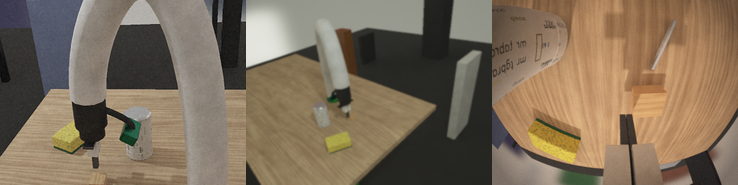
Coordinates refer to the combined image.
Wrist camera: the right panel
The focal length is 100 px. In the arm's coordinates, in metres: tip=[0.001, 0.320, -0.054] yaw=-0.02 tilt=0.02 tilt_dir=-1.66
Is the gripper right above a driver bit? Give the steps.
Driver bit: at (663, 44)
Spot straight below the gripper: (624, 102)
Gap right in the image ≈ 0.039 m
Gap up in the image ≈ 0.078 m
Image right, in the arm's axes = (cos(yaw), sin(yaw)) = (cos(-0.02), sin(-0.02)) = (1.000, -0.020)
Image up, in the arm's axes = (-sin(yaw), cos(yaw)) = (0.020, 1.000)
Move = gap right × image right + gap up × image up = 0.039 × (1.000, -0.020) + 0.078 × (0.020, 1.000) = (0.041, 0.077) m
Goal = tip + move = (0.001, 0.320) + (0.041, 0.077) = (0.042, 0.397) m
Distance to move = √(0.041² + 0.077²) = 0.087 m
Lined up (within 0.02 m)? 0.087 ≥ 0.02, so no
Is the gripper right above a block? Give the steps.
Block: at (647, 100)
Spot straight below the gripper: (624, 102)
Gap right in the image ≈ 0.025 m
Gap up in the image ≈ 0.016 m
Image right, in the arm's axes = (cos(yaw), sin(yaw)) = (cos(-0.02), sin(-0.02)) = (1.000, -0.020)
Image up, in the arm's axes = (-sin(yaw), cos(yaw)) = (0.020, 1.000)
Move = gap right × image right + gap up × image up = 0.025 × (1.000, -0.020) + 0.016 × (0.020, 1.000) = (0.025, 0.015) m
Goal = tip + move = (0.001, 0.320) + (0.025, 0.015) = (0.026, 0.335) m
Distance to move = √(0.025² + 0.015²) = 0.029 m
Lined up (within 0.02 m)? 0.029 ≥ 0.02, so no
